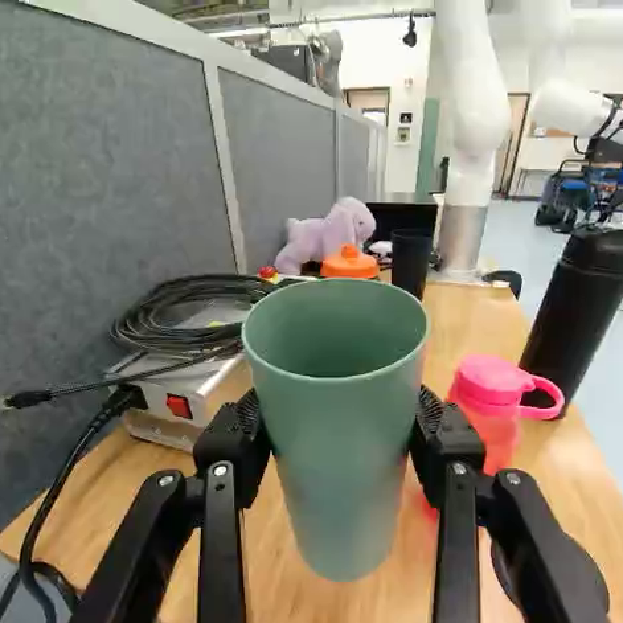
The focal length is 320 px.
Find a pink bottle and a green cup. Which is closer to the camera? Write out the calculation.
Pink bottle: pixel (487, 390), depth ≈ 22.7 cm
Green cup: pixel (341, 442), depth ≈ 10.9 cm
Comparison: 10.9 < 22.7
Closer: green cup
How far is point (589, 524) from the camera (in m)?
0.301
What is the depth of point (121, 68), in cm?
39.4
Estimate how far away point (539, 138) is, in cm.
582.0
